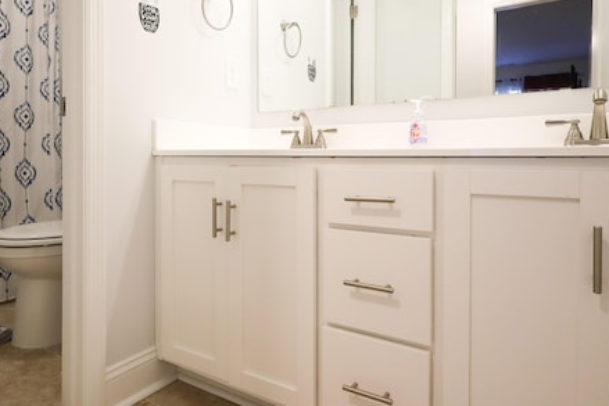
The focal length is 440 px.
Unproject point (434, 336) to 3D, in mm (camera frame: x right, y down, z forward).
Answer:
(289, 300, 1047)

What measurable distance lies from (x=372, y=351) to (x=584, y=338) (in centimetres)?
43

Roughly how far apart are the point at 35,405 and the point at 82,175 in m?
0.79

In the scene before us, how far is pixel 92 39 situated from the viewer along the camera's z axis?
48.2 inches

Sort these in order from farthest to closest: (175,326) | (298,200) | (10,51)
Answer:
(10,51), (175,326), (298,200)

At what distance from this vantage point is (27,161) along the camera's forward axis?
2.41 metres

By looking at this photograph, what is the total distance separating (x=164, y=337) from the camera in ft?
4.89

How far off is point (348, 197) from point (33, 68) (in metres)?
2.25

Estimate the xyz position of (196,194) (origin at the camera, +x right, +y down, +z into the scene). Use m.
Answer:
(-0.36, -0.03, 1.40)

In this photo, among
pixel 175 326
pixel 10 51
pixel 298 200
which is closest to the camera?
pixel 298 200

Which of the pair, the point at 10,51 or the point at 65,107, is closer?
the point at 65,107

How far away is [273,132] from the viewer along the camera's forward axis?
1.89 meters

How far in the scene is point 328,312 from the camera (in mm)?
1172

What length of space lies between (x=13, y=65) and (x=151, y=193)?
1.55 m

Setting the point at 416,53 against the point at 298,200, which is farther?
the point at 416,53

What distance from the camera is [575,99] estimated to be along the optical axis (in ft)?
4.53

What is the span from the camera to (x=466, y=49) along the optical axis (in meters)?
1.54

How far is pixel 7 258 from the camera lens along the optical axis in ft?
5.66

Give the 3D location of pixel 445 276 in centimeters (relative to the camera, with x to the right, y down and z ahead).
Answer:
(31, 16, 102)

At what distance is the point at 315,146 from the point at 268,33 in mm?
631

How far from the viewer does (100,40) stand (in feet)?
4.08

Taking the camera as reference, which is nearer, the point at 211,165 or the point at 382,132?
the point at 211,165

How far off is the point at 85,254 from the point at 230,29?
1.10m
